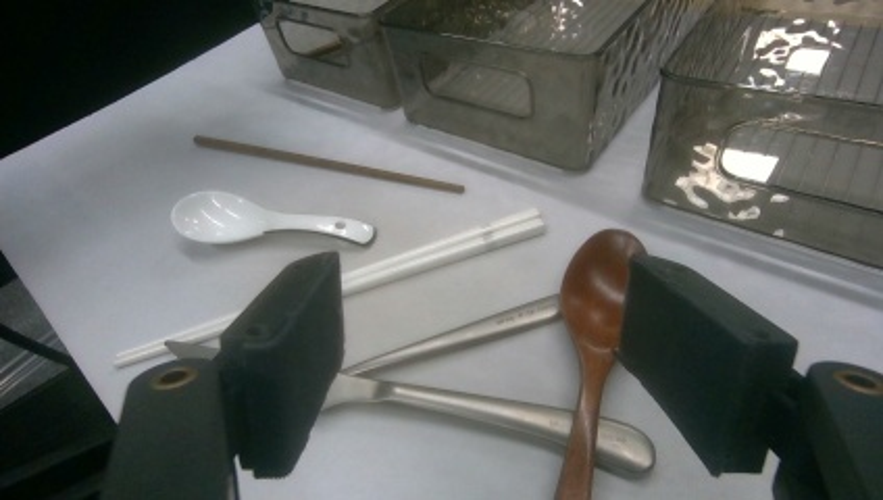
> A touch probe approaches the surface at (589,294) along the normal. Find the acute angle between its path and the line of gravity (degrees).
18 deg
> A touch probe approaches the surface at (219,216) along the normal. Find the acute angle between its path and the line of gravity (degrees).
21 deg
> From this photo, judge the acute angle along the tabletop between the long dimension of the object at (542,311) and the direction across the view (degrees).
16 deg
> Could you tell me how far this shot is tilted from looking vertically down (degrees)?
42 deg
